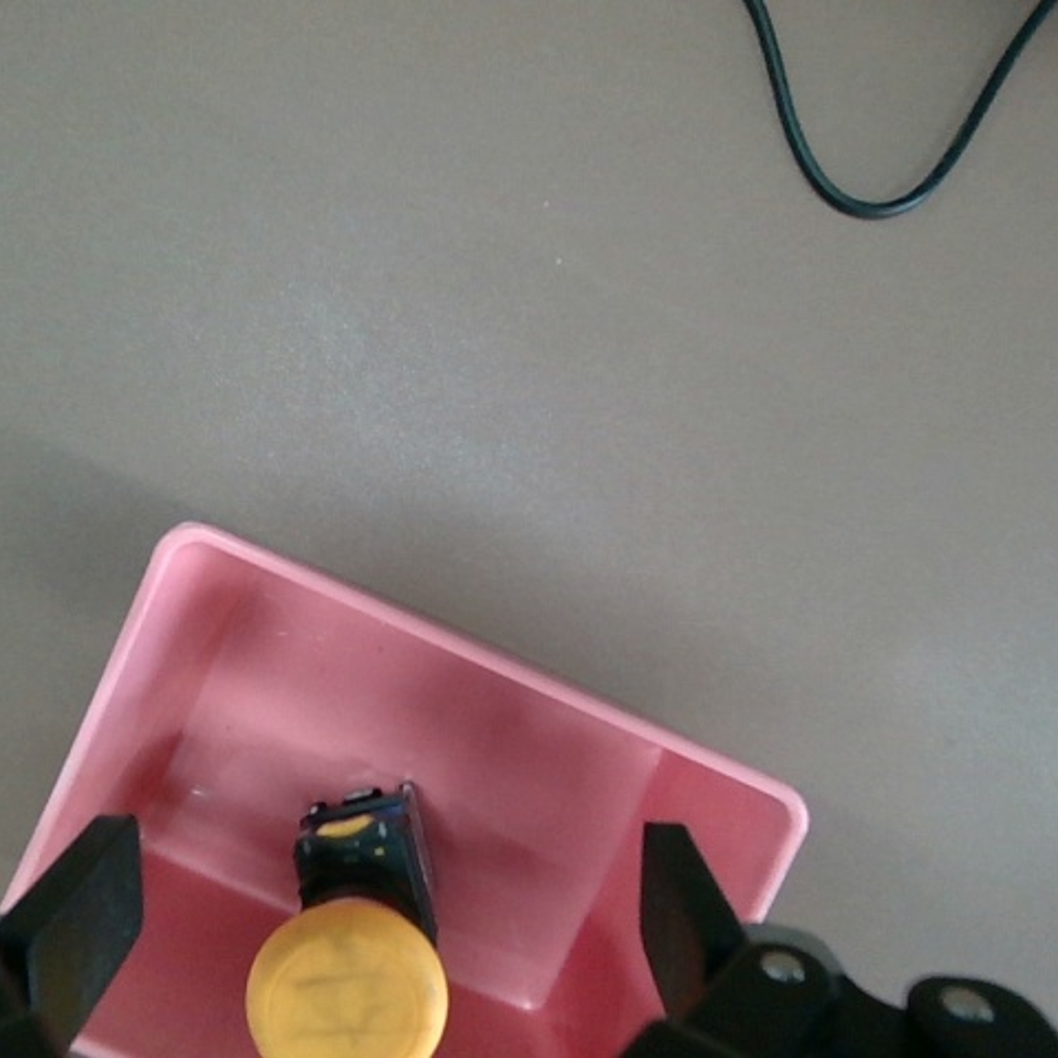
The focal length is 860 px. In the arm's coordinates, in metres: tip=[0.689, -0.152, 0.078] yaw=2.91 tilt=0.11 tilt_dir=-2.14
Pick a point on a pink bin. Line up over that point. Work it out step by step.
Pink bin: at (494, 717)
Spot straight below the gripper: (404, 741)
Error right in the image ≈ 0.026 m
Error up in the image ≈ 0.006 m
Image right, in the arm's axes = (cos(yaw), sin(yaw)) = (cos(2.91), sin(2.91)) = (-0.973, 0.230)
Image up, in the arm's axes = (-sin(yaw), cos(yaw)) = (-0.230, -0.973)
Move = error right × image right + error up × image up = 0.026 × (-0.973, 0.230) + 0.006 × (-0.230, -0.973) = (-0.027, 0.000) m
Goal = tip + move = (0.689, -0.152) + (-0.027, 0.000) = (0.662, -0.152) m
Length of the move = √((-0.027)² + 0.000²) = 0.027 m
Lined up already (within 0.02 m)? 0.027 ≥ 0.02, so no
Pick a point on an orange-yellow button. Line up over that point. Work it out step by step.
Orange-yellow button: at (344, 986)
Spot straight below the gripper: (404, 741)
Error right in the image ≈ -0.010 m
Error up in the image ≈ -0.027 m
Image right, in the arm's axes = (cos(yaw), sin(yaw)) = (cos(2.91), sin(2.91)) = (-0.973, 0.230)
Image up, in the arm's axes = (-sin(yaw), cos(yaw)) = (-0.230, -0.973)
Move = error right × image right + error up × image up = -0.010 × (-0.973, 0.230) + (-0.027) × (-0.230, -0.973) = (0.016, 0.024) m
Goal = tip + move = (0.689, -0.152) + (0.016, 0.024) = (0.705, -0.128) m
Length of the move = √(0.016² + 0.024²) = 0.029 m
Lined up already (within 0.02 m)? 0.029 ≥ 0.02, so no
